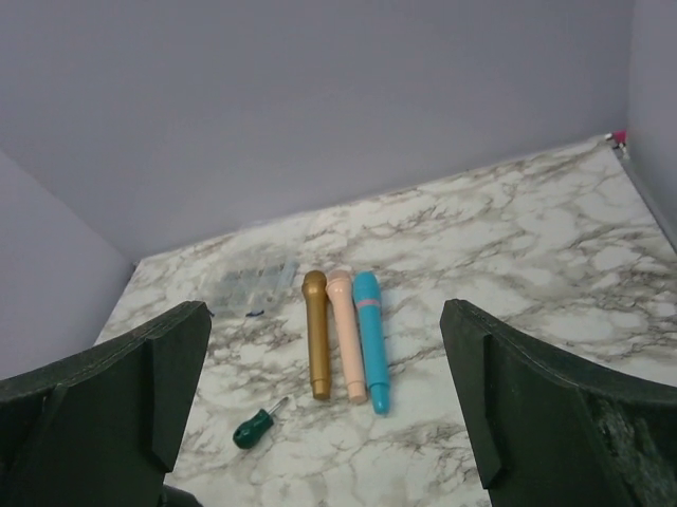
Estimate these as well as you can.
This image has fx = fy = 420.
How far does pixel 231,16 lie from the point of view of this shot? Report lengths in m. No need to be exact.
0.66 meters

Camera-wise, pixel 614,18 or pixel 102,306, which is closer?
pixel 614,18

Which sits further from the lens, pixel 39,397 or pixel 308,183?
pixel 308,183

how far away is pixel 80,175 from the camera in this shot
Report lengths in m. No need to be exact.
0.93 meters

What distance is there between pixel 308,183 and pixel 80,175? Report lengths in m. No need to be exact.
0.52 meters

